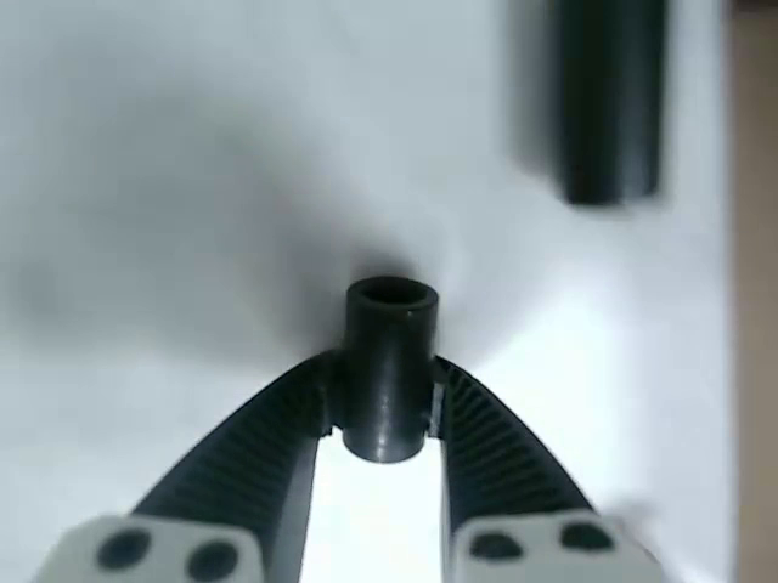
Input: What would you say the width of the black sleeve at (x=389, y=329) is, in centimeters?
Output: 2.0
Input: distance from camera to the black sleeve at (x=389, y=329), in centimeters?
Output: 12.0
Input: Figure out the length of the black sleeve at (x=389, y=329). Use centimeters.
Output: 4.6
